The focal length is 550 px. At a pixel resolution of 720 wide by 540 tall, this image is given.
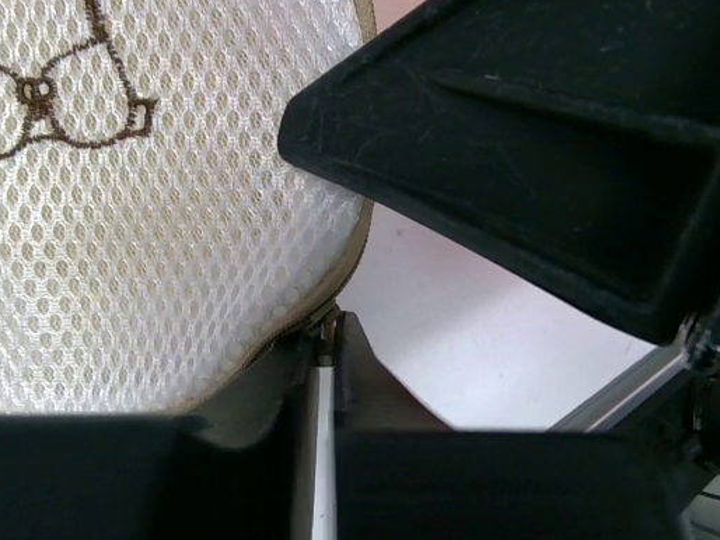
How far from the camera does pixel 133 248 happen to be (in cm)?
12.1

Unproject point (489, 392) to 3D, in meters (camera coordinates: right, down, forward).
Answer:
(0.070, 0.066, 0.300)

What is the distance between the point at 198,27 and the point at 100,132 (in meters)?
0.031

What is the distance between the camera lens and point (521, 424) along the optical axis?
0.310 metres

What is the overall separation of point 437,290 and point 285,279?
16.8 centimetres

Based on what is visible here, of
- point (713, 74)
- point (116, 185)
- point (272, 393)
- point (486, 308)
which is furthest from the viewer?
point (486, 308)

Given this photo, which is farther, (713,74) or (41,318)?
(41,318)

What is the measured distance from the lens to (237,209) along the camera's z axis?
0.122 meters

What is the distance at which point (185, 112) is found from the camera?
116 millimetres

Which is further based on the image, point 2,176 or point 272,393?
point 2,176

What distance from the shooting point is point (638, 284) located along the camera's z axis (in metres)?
0.071

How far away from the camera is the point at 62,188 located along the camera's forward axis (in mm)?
118

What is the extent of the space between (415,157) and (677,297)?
0.046 m

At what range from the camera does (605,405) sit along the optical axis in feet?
1.099

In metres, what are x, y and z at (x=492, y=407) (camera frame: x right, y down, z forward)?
(0.072, 0.075, 0.301)

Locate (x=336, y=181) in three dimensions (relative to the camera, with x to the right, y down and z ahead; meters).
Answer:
(-0.004, -0.017, 0.105)

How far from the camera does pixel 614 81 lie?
2.94 inches

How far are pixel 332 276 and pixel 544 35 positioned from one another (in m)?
0.070

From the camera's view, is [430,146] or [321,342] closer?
[430,146]

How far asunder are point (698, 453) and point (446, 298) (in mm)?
210

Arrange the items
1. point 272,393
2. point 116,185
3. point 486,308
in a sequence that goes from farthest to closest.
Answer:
point 486,308, point 116,185, point 272,393

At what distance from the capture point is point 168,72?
0.114 m

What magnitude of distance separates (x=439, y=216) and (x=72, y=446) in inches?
2.77
